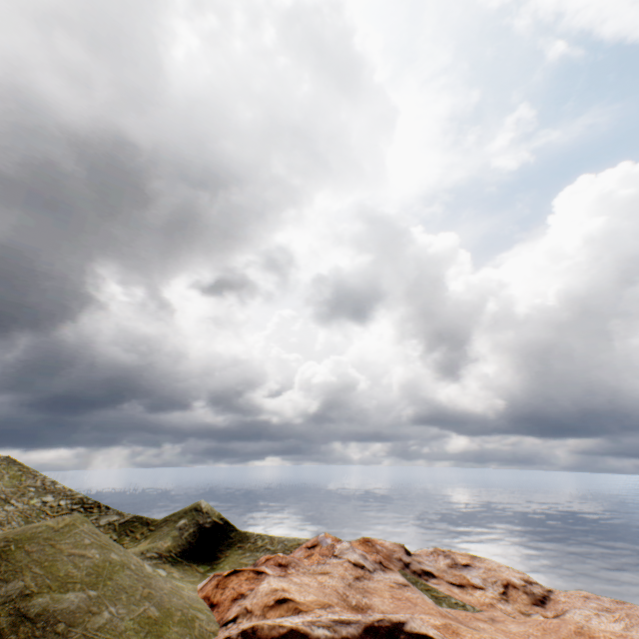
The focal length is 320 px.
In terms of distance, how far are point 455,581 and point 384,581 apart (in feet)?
40.4

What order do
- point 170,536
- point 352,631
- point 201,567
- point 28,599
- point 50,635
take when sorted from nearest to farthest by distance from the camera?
point 50,635 → point 28,599 → point 352,631 → point 201,567 → point 170,536

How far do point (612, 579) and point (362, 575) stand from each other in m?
76.3

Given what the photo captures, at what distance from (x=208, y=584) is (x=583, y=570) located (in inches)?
3447

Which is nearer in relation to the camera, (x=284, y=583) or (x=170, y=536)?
(x=284, y=583)

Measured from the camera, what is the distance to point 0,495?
3466 cm

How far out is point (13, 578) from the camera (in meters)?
12.9

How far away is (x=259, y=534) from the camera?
33.3 metres

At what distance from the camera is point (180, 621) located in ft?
50.3

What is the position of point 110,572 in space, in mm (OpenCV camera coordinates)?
(-9989, 12087, 15258)

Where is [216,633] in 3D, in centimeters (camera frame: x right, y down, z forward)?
(-521, 1583, 1611)

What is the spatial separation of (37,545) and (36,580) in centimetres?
207

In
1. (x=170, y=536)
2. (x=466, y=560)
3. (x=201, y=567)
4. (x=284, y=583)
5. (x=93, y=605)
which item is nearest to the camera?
(x=93, y=605)

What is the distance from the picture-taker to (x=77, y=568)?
48.1 feet

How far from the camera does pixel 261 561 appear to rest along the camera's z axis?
76.6ft

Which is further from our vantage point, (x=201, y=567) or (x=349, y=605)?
(x=201, y=567)

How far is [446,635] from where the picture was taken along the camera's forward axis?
58.3ft

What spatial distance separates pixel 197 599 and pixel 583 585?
3134 inches

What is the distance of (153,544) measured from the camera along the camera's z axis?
29.6 metres

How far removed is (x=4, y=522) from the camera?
1235 inches

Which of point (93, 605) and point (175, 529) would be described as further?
point (175, 529)

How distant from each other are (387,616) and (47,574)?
1563 cm

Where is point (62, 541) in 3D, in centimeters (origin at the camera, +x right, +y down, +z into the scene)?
(-1248, 1078, 1551)
